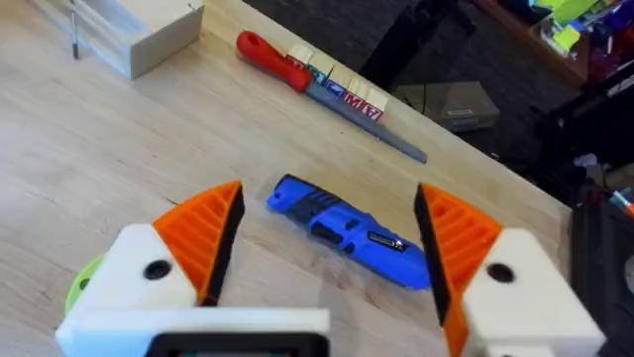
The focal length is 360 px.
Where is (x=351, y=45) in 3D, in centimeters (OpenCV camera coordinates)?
(16.9, -72.0, 204.3)

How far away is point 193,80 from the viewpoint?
1.404ft

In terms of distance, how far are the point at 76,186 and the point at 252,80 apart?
23.1cm

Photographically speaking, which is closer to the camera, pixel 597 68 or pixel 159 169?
pixel 159 169

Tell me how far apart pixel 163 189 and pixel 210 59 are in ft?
0.61

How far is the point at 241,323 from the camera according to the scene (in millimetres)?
98

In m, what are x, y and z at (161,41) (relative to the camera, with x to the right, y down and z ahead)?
(-0.173, -0.143, 0.394)

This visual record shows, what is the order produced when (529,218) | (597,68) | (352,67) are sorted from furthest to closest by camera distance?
(597,68) > (352,67) > (529,218)

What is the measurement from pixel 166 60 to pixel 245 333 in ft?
1.33

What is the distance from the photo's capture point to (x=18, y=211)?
0.981 feet

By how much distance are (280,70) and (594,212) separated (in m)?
0.53

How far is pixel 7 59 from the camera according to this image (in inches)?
13.85

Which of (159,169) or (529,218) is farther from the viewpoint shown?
(529,218)

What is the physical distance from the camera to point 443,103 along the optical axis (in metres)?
1.93

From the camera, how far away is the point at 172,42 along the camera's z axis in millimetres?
413

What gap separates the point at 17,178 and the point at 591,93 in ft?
9.19

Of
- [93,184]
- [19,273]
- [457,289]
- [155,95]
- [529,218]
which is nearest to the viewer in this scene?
[457,289]

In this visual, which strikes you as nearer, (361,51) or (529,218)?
(529,218)

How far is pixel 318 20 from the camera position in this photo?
202.1 cm

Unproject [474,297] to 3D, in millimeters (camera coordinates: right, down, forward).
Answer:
(48, 39, 114)

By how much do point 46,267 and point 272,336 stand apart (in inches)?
11.31

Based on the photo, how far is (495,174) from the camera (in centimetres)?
57.9

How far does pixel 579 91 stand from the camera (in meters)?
2.88
